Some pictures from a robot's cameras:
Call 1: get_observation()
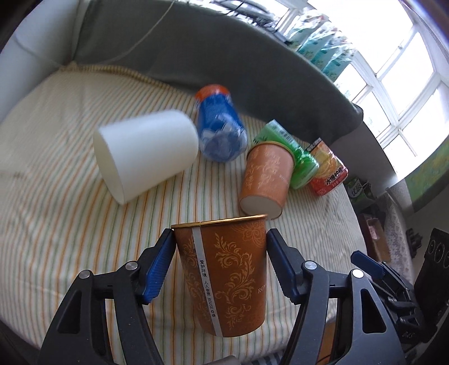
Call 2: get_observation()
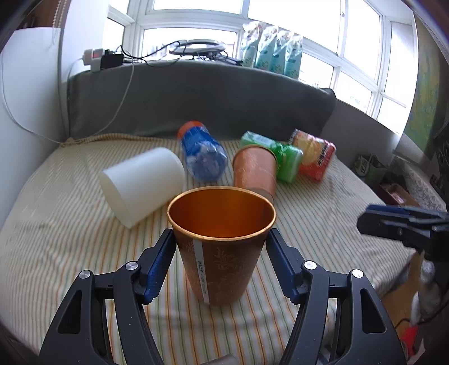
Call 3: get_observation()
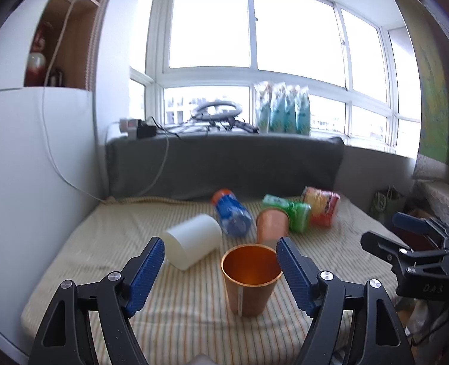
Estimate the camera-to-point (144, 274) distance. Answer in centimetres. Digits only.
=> 7.7
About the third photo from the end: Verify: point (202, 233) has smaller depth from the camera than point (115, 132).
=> Yes
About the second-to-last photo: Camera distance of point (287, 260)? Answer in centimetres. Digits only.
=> 7.8
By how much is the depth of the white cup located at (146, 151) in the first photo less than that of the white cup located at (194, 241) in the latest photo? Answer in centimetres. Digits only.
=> 14.8
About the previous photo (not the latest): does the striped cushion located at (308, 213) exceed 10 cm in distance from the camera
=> Yes
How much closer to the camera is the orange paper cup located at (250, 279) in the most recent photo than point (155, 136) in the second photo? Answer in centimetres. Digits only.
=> 18.7
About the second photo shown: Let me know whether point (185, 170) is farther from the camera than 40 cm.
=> No
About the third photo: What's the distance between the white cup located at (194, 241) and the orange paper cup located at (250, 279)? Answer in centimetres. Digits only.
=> 10.5
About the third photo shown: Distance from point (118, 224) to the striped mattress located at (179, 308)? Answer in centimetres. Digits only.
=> 28.9
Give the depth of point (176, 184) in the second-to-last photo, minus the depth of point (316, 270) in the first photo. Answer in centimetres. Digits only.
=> 14.1
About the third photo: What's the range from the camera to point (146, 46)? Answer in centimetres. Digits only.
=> 94.2
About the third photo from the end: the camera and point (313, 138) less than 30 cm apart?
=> No
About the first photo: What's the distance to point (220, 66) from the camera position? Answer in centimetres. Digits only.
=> 31.0
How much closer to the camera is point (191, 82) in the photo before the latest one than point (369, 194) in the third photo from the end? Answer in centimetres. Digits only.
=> 29.1
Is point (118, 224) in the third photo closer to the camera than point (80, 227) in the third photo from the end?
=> No
